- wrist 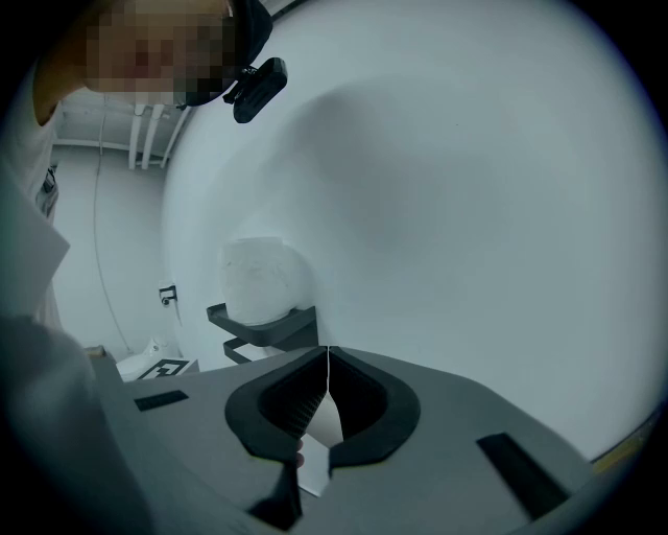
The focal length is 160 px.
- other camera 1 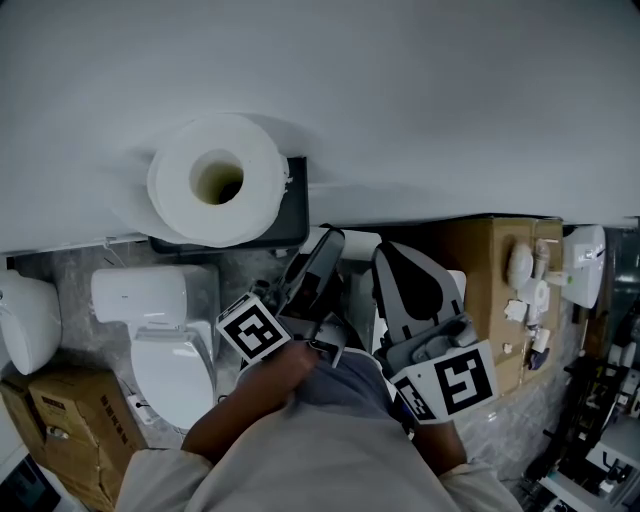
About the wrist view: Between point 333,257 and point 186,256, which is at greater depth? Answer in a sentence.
Between point 333,257 and point 186,256, the greater distance from the camera belongs to point 186,256.

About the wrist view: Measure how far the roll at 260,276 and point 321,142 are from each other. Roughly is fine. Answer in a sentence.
The Euclidean distance from the roll at 260,276 to point 321,142 measures 8 in.

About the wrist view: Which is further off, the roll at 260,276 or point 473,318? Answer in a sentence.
Between the roll at 260,276 and point 473,318, the object deeper in the scene is the roll at 260,276.

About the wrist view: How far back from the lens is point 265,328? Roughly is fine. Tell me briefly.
Point 265,328 sits 6 in from the camera.

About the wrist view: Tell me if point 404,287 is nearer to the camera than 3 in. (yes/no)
no

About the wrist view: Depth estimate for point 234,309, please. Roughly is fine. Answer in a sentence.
Relative to the camera, point 234,309 sits at a depth of 7 in.

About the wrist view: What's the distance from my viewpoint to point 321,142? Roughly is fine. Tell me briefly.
Measured from the camera, point 321,142 is 8 in away.

